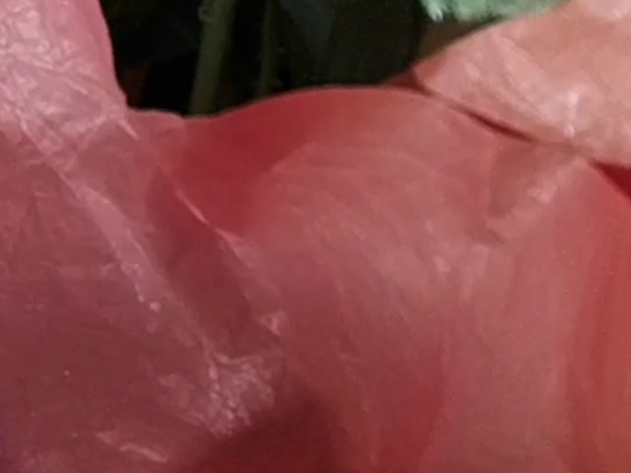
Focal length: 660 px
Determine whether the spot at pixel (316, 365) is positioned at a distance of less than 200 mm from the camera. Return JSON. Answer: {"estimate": true}
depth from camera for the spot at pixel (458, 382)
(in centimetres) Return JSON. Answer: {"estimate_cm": 7.6}
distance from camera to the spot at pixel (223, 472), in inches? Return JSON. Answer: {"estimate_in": 3.7}
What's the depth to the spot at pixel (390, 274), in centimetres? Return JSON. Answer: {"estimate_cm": 8.0}
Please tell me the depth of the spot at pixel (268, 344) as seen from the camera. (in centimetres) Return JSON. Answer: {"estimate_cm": 9.2}
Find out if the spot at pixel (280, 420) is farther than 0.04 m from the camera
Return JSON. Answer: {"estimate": true}
